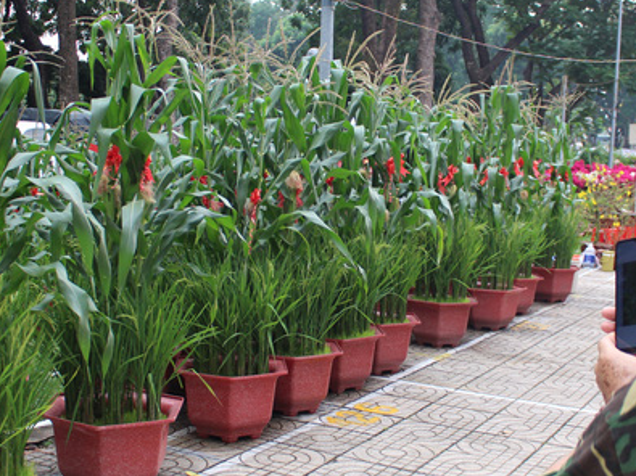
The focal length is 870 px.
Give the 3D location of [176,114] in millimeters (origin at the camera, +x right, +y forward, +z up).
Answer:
(-1079, 6705, 938)

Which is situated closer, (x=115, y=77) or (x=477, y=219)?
(x=115, y=77)

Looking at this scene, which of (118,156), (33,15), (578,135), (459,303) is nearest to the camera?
(118,156)

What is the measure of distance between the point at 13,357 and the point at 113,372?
75 centimetres

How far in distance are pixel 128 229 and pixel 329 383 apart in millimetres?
2598

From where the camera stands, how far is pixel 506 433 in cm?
563

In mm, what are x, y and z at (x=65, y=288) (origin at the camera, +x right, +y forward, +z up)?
(-1079, 3758, -218)

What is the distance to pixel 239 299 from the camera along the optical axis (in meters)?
5.29

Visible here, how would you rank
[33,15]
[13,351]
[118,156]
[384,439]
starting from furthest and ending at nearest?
[33,15], [384,439], [118,156], [13,351]

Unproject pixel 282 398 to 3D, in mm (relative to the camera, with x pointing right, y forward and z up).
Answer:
(-238, 5868, -1081)

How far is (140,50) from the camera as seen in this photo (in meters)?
4.63

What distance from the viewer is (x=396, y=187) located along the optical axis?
7.87 metres

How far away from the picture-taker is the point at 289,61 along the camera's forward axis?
24.8 feet

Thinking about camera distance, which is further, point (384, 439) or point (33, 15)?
point (33, 15)

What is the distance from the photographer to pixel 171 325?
4.54 meters

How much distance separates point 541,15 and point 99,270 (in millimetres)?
29081

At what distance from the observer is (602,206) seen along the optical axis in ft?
53.7

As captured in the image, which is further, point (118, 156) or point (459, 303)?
point (459, 303)

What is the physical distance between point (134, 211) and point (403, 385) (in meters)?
3.32

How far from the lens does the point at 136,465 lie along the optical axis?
14.4 ft

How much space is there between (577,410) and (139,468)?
329 cm

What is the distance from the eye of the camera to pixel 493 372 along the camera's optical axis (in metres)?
7.34

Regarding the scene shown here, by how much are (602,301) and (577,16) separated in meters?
23.0
